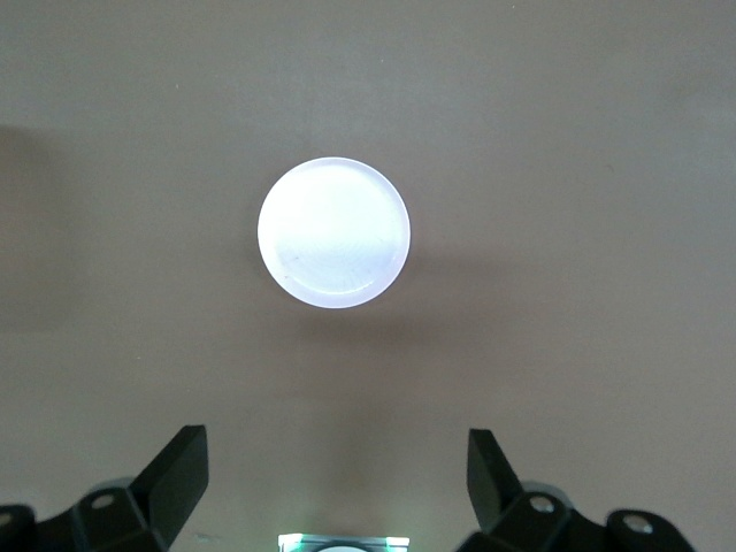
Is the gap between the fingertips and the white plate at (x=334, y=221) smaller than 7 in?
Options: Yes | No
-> No
